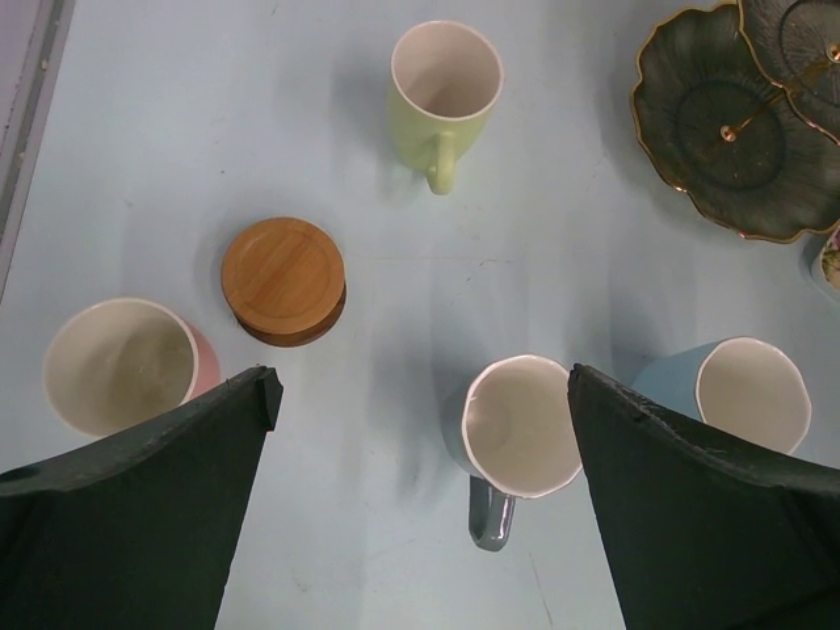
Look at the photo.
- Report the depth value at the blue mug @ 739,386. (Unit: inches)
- 14.7 in
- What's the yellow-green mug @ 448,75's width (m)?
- 0.076 m
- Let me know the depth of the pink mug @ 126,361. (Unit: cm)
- 35.1 cm
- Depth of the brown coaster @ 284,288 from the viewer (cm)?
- 38.3 cm
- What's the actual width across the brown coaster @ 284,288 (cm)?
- 8.9 cm
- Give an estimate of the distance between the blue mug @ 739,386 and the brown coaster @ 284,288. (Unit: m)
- 0.345 m
